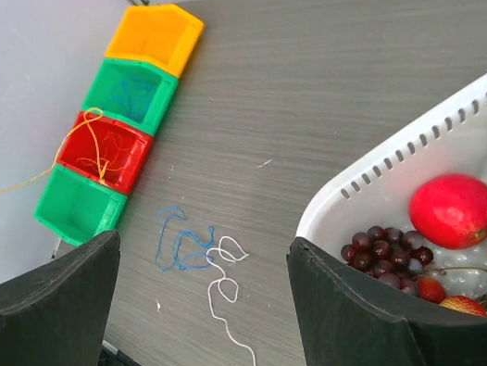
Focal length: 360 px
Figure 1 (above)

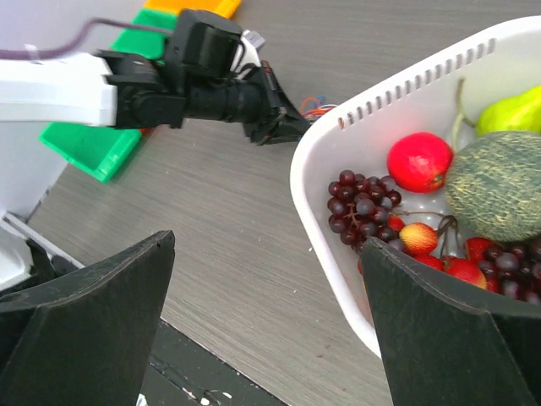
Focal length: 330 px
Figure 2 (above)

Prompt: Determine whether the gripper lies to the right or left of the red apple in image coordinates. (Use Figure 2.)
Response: Left.

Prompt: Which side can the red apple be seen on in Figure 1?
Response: Right.

